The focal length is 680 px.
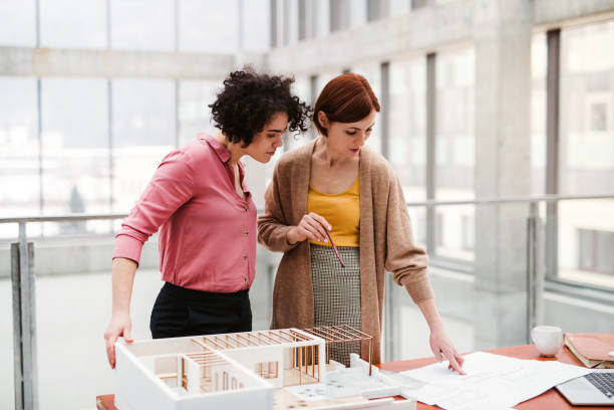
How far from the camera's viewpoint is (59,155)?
10.6 metres

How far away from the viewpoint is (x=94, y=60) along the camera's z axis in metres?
10.1

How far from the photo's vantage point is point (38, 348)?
8.44ft

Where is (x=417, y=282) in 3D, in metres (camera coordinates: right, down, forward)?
(0.27, 0.19, 1.67)

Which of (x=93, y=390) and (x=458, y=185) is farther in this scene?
(x=458, y=185)

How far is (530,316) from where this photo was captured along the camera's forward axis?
420 centimetres

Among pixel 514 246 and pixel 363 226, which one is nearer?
pixel 363 226

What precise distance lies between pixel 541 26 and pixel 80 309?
189 inches

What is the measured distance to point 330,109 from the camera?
1689 mm

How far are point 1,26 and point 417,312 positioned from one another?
9.39 metres

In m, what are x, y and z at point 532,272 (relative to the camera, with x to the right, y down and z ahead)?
(1.40, 0.42, 4.20)

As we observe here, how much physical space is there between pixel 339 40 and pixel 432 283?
5705 millimetres

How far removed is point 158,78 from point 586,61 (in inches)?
269

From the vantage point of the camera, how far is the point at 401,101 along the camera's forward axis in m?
8.30

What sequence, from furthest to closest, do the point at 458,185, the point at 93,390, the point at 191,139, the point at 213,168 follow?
1. the point at 191,139
2. the point at 458,185
3. the point at 93,390
4. the point at 213,168

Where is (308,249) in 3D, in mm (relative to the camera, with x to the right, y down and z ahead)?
(4, 116, 1761)

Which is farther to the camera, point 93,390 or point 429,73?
point 429,73

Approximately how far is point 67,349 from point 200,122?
9126 millimetres

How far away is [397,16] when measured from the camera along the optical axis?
24.8ft

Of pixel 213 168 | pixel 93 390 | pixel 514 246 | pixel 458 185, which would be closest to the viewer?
pixel 213 168

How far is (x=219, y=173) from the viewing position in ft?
5.12

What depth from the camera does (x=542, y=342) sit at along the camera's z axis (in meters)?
1.80

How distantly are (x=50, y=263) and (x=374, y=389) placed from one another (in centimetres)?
173
